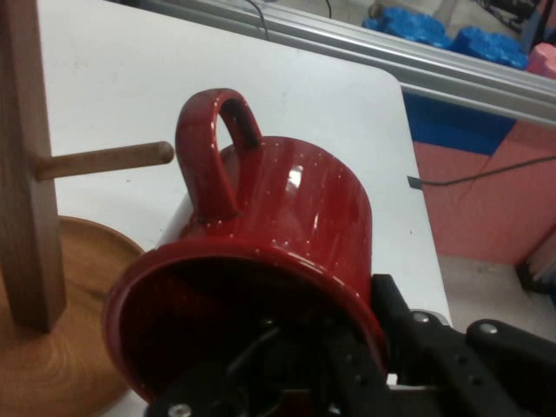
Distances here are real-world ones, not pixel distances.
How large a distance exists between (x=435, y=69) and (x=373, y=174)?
42.5 cm

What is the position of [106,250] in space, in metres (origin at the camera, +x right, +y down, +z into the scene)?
(-0.121, 0.030, 0.370)

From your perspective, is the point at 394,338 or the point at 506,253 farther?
the point at 506,253

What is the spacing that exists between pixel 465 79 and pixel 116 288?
0.85 meters

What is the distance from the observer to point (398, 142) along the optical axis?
56.9 centimetres

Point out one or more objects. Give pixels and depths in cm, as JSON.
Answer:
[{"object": "red mug", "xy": [287, 235], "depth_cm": 13.6}, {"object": "mug tree", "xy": [26, 174], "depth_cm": 22.1}]

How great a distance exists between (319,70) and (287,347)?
53.7 centimetres

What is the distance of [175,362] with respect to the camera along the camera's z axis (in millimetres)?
179

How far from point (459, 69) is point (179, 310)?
79.6 centimetres

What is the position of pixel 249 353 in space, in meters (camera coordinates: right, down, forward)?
(-0.007, 0.035, 0.128)

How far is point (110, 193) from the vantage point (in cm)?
42.4

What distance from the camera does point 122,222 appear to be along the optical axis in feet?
1.33

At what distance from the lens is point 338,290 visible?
133mm

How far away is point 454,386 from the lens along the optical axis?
10.4cm

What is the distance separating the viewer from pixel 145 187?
43.7 cm

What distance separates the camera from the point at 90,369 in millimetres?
309

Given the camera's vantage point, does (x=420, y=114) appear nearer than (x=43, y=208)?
No
